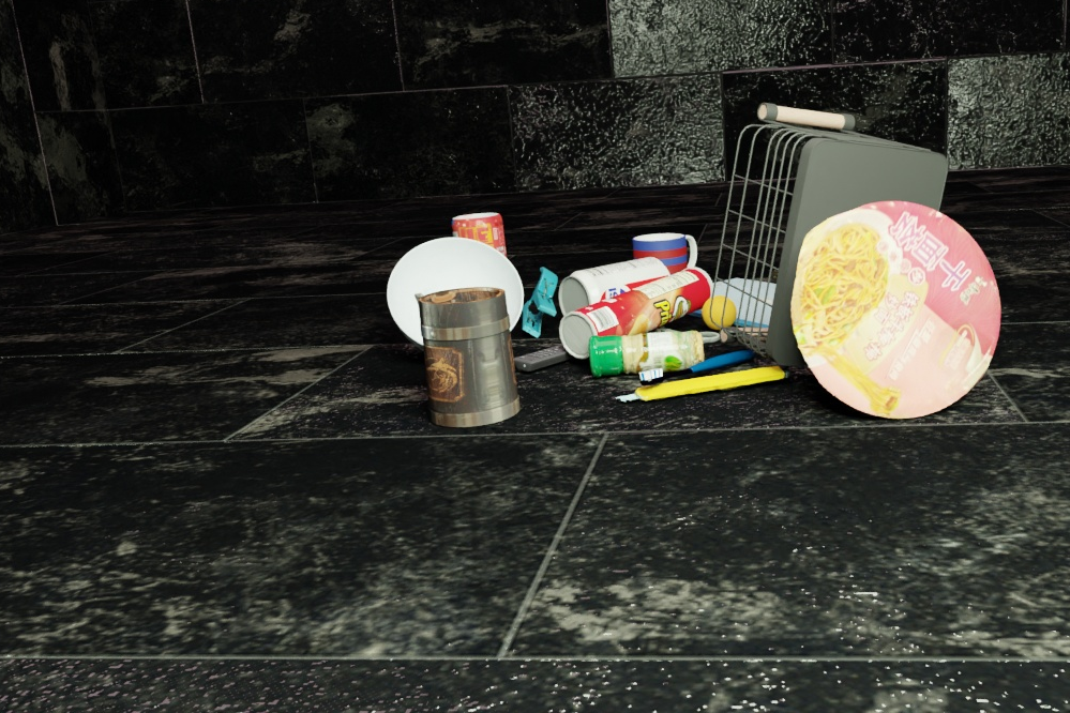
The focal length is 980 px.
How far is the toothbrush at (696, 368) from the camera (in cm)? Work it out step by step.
Edges: (640, 379), (754, 354)
Actual span across the view ≈ 11.1 cm
Span in pixels = √((754 - 640)² + (379 - 354)²) = 117 px
Distance = focal length · actual span / span in pixels = 980 · 11.1 / 117 = 93.0 cm
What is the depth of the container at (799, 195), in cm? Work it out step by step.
Edges: (856, 118), (755, 351)
Actual span across the view ≈ 24.5 cm
Span in pixels = √((856 - 755)² + (351 - 118)²) = 254 px
Distance = focal length · actual span / span in pixels = 980 · 24.5 / 254 = 94.5 cm
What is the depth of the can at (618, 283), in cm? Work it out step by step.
Edges: (557, 302), (662, 262)
Actual span across the view ≈ 13.8 cm
Span in pixels = √((662 - 557)² + (302 - 262)²) = 112 px
Distance = focal length · actual span / span in pixels = 980 · 13.8 / 112 = 120.8 cm
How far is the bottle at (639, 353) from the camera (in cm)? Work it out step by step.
Edges: (588, 356), (704, 348)
Actual span across the view ≈ 11.4 cm
Span in pixels = √((704 - 588)² + (356 - 348)²) = 116 px
Distance = focal length · actual span / span in pixels = 980 · 11.4 / 116 = 96.3 cm
